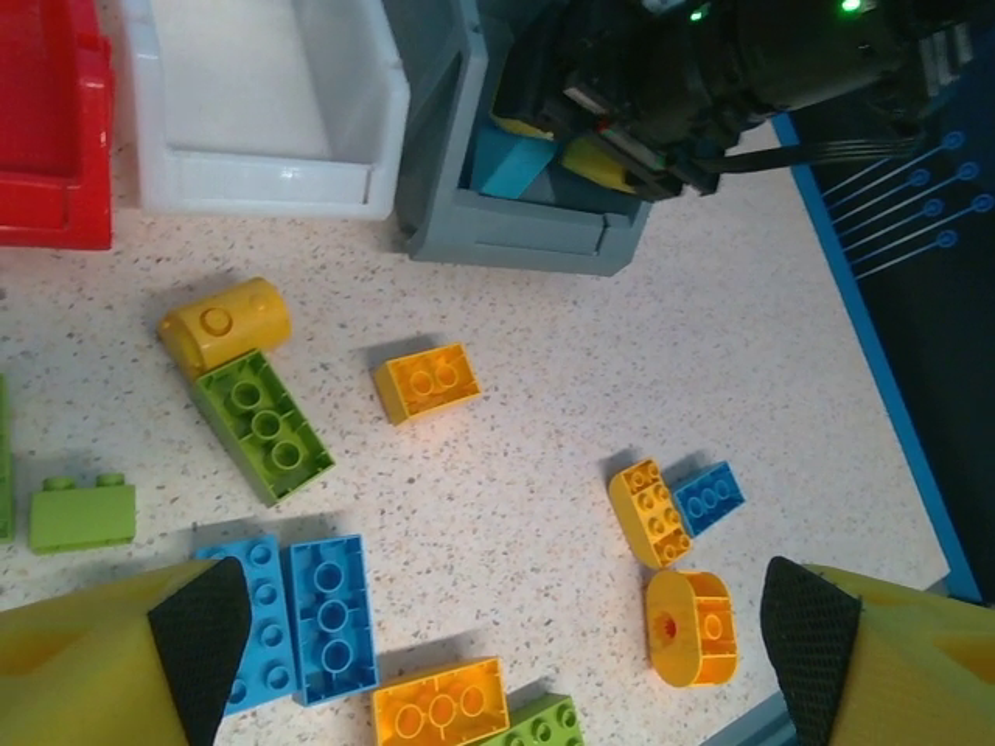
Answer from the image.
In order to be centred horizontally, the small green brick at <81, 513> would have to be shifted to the right.
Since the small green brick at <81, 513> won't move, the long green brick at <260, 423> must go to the left in the image to meet it.
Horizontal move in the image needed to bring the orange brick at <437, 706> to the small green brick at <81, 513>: left.
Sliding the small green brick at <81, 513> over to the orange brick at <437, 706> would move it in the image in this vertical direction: down.
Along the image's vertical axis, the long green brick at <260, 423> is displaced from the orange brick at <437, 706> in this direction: up.
